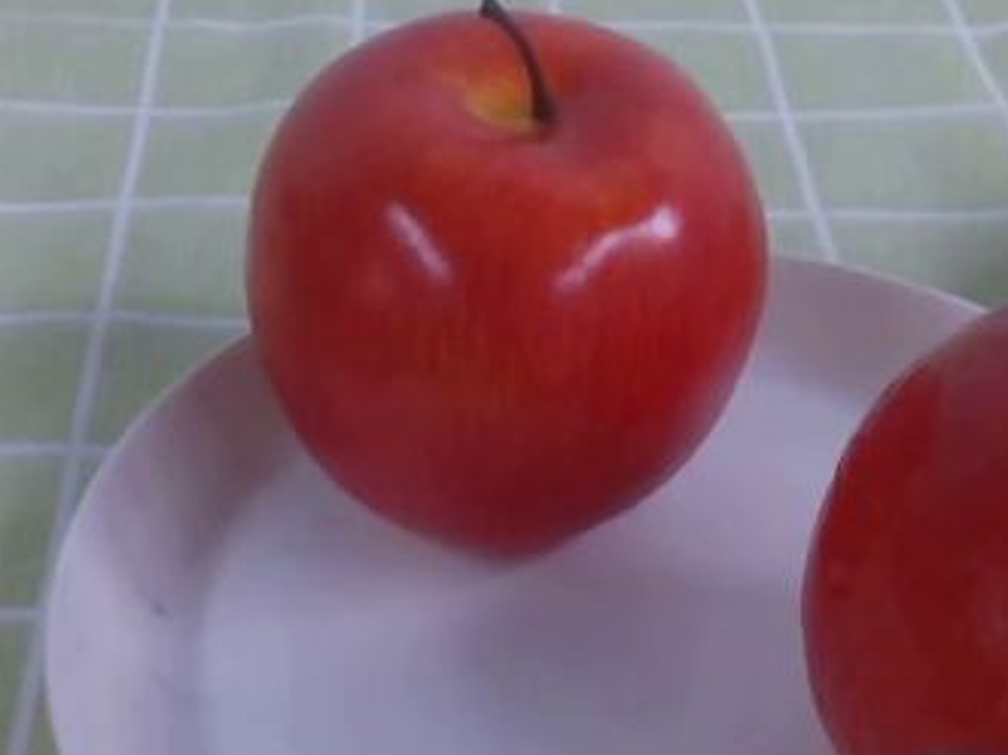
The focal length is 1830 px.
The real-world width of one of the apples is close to 78 millimeters.
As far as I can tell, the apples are 254 millimeters from the camera.
